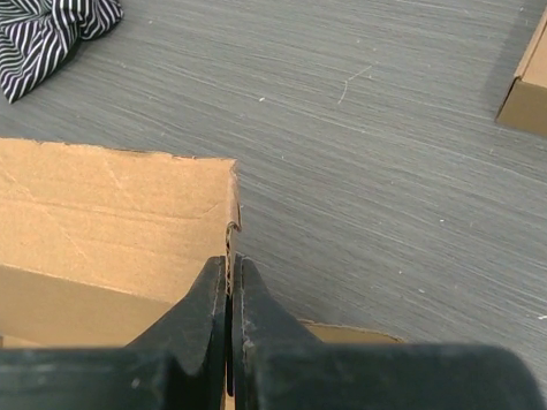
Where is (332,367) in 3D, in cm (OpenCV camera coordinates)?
(0.4, 1.2, 3.4)

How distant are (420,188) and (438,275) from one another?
79mm

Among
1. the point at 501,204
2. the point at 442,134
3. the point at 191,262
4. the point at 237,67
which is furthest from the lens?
the point at 237,67

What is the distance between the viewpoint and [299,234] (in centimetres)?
40.8

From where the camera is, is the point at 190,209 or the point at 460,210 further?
the point at 460,210

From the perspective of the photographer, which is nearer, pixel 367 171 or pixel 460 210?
pixel 460 210

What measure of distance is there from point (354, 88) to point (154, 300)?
1.173ft

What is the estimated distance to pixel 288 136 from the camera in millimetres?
454

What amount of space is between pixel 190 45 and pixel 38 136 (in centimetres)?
20.9

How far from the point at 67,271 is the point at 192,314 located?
0.105m

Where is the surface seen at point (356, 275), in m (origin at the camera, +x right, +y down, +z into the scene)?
(0.069, 0.059, 0.385)

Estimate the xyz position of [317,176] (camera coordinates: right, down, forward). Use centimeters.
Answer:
(4.0, -2.6, 42.9)

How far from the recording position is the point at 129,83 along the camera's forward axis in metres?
0.521

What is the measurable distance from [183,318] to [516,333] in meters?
0.332

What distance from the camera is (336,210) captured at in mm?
413

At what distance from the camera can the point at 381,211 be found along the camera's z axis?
405 millimetres

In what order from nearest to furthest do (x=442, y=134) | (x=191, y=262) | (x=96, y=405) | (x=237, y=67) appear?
(x=96, y=405)
(x=191, y=262)
(x=442, y=134)
(x=237, y=67)

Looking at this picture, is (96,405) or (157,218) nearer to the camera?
(96,405)

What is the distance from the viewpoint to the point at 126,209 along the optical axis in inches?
6.78

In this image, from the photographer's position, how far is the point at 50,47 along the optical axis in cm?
52.5

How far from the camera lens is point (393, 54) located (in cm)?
47.4

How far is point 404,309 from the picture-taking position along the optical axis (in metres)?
0.368

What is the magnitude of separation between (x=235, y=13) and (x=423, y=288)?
377 mm
